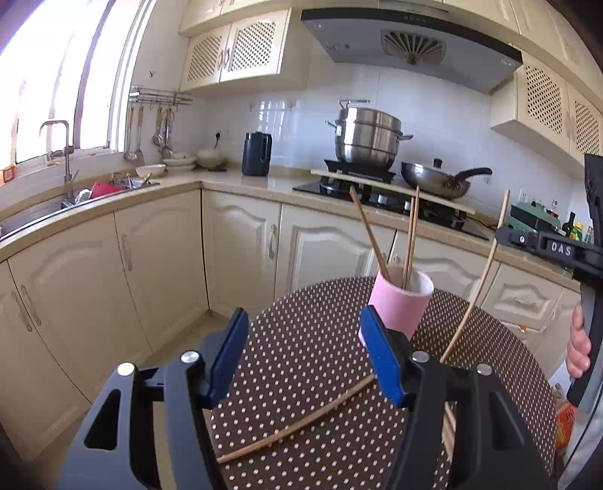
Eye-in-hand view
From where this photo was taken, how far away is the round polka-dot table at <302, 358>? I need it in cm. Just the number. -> 28.0
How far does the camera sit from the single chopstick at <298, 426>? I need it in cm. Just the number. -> 19.0
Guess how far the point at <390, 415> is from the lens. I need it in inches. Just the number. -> 8.1
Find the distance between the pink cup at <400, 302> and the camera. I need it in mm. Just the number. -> 258
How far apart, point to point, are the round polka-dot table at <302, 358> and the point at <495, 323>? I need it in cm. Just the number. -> 43.3
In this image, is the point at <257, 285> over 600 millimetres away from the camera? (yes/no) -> yes
